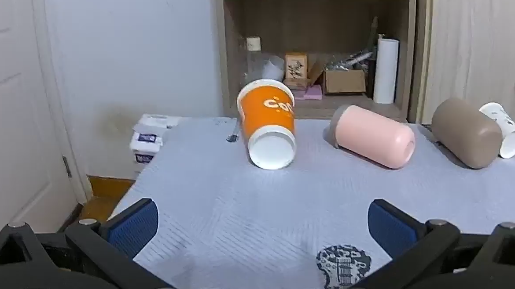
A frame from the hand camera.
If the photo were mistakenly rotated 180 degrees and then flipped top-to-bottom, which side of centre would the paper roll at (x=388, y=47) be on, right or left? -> left
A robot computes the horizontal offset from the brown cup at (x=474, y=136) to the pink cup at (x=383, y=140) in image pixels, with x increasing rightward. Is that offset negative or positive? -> negative
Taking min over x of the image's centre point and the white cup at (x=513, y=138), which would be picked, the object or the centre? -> the centre
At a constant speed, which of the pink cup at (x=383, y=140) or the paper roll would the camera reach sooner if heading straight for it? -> the pink cup
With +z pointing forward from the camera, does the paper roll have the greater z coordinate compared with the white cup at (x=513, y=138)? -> yes
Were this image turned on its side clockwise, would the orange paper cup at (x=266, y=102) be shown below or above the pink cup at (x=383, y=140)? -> above
